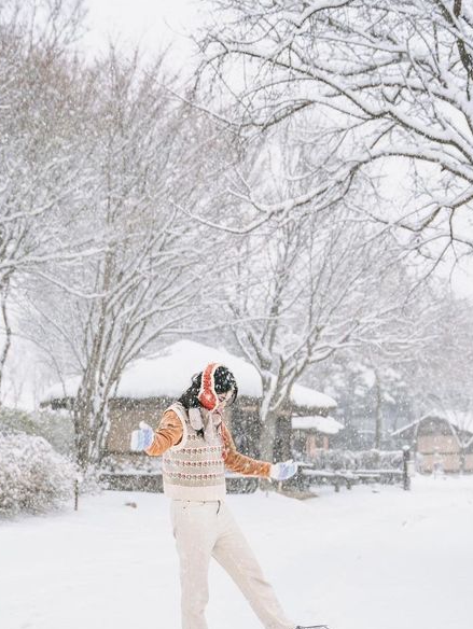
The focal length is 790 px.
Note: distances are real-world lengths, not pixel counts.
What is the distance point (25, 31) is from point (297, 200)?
29.0 feet

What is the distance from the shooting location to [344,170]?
362 inches

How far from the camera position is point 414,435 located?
191 ft

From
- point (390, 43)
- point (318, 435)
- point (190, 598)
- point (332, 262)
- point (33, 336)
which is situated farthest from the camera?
point (318, 435)

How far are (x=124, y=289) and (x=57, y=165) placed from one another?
348 centimetres

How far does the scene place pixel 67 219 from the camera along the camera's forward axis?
655 inches

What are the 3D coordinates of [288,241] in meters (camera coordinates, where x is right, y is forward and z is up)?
(1.37, 21.06, 1.94)

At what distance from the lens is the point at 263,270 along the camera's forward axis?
857 inches

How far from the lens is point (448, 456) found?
57.5 meters

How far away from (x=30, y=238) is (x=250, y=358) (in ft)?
35.1

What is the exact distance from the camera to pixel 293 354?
21471 millimetres

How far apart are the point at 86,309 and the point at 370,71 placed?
13.8m

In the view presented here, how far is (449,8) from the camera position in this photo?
25.8 ft

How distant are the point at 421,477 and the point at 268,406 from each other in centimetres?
2723

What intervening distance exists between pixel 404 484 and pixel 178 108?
19.7 m

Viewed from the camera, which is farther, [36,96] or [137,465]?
[137,465]

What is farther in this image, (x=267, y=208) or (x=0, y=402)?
(x=0, y=402)

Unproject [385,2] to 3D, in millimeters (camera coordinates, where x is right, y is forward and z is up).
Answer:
(1563, 8377, 3282)

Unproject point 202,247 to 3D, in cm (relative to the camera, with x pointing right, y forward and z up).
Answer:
(-80, 1827, 156)

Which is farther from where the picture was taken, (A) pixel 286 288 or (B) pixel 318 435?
(B) pixel 318 435

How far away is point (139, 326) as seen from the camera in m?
22.2

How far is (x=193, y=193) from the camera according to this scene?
17726 millimetres

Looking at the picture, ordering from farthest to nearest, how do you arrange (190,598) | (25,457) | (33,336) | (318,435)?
(318,435) → (33,336) → (25,457) → (190,598)
